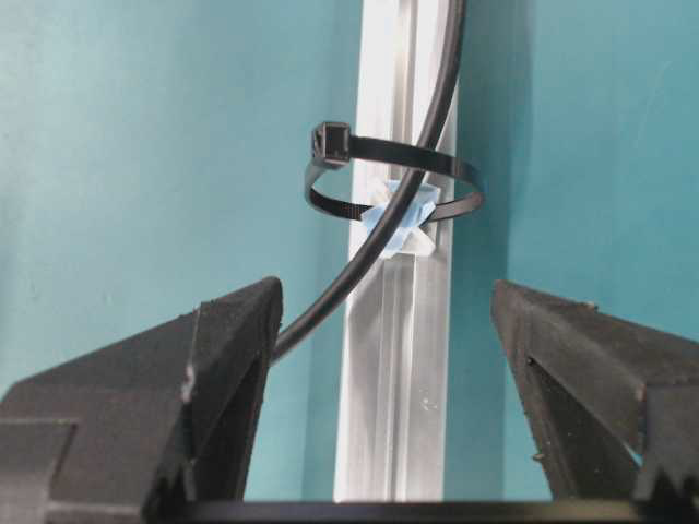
> How far would I have to move to get from the surface at <397, 70> to the surface at <50, 421> in a straight line, in metres? Roughly is fine. Digits only.
0.17
> How far away from the viewer does the surface at <50, 421> sit, in metres? Roughly is fine. Digits only.
0.07
> distance camera the surface at <191, 75>
Use metres. Roughly is fine. Digits only.
0.24
